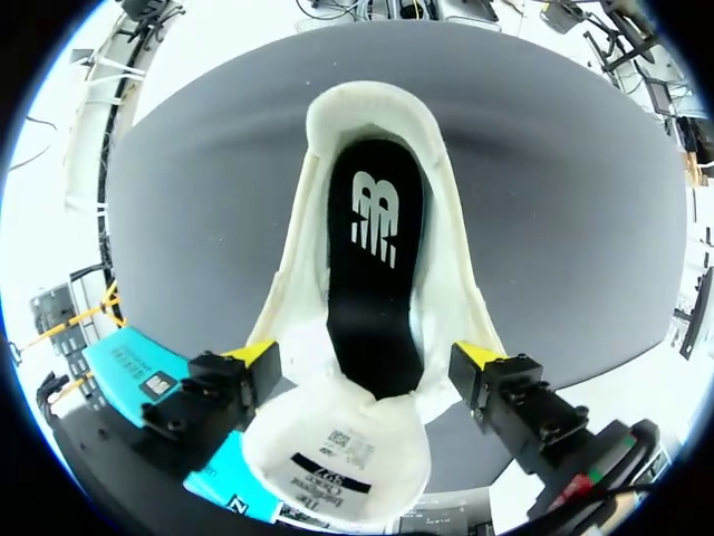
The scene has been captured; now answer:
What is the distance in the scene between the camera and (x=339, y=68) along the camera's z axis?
0.516 ft

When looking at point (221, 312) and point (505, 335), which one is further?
point (221, 312)

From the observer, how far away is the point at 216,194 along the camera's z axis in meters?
0.20

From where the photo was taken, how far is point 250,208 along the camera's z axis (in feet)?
0.65

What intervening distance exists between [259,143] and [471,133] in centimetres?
18.6

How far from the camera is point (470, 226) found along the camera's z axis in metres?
0.17

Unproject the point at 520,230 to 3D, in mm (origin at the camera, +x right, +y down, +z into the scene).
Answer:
(133, -27, 164)

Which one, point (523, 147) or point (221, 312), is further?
point (221, 312)

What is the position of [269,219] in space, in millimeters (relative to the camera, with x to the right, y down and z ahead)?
(-83, -39, 198)

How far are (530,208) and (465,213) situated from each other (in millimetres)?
63

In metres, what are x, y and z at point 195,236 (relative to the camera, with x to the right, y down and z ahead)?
(-0.189, -0.031, 0.218)

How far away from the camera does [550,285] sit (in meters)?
0.17

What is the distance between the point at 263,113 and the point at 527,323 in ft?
1.05

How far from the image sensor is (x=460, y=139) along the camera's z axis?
157 mm

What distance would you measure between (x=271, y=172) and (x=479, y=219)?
181mm

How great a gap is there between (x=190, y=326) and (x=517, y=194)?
40.5 centimetres

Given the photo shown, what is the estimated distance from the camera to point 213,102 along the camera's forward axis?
181mm

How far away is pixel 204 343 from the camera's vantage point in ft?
0.83

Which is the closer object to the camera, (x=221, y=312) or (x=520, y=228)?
(x=520, y=228)

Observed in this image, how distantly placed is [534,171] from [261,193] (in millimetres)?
244

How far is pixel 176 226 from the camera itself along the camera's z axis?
0.22m
